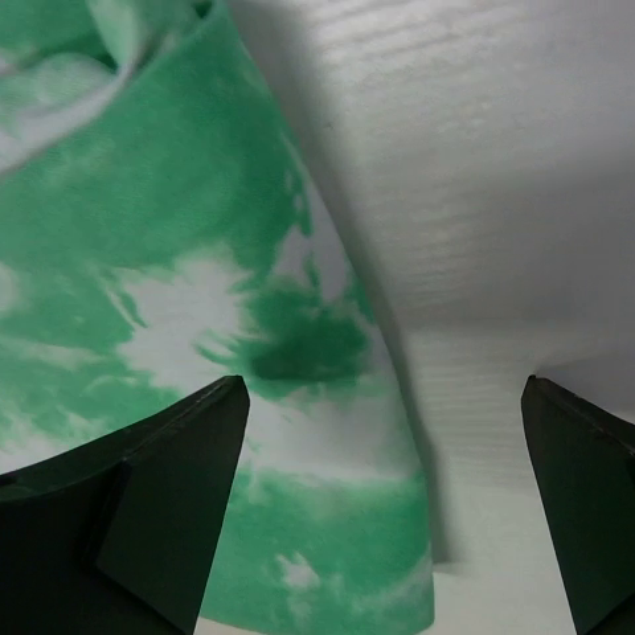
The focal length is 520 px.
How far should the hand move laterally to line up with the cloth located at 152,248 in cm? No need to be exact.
left 6
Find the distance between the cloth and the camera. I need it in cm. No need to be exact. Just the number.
13
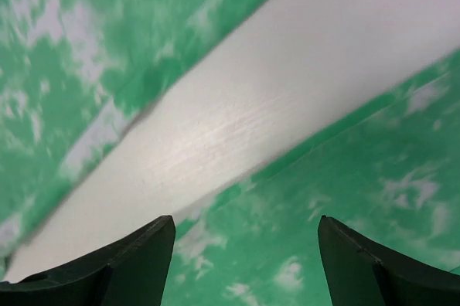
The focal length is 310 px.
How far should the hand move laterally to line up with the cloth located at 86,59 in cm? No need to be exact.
left 13
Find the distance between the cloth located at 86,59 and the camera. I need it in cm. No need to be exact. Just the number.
24
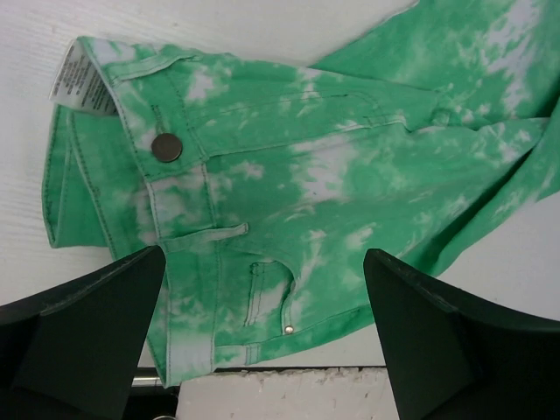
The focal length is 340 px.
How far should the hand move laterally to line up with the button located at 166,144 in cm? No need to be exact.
left 6
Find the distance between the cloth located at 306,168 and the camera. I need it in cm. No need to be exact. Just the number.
23
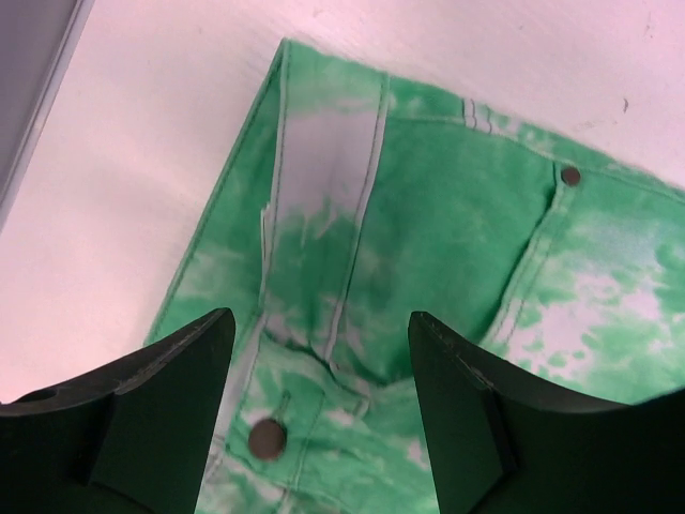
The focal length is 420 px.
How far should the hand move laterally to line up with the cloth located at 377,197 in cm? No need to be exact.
right 2
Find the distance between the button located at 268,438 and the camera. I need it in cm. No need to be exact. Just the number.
18
